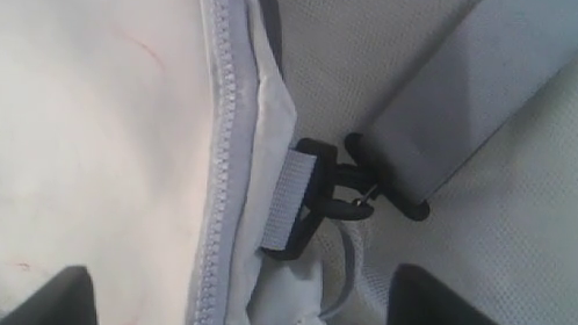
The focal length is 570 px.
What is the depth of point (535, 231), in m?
0.243
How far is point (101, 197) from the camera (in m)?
0.248
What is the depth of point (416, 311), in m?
0.105
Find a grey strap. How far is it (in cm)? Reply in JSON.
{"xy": [540, 15], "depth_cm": 22.4}
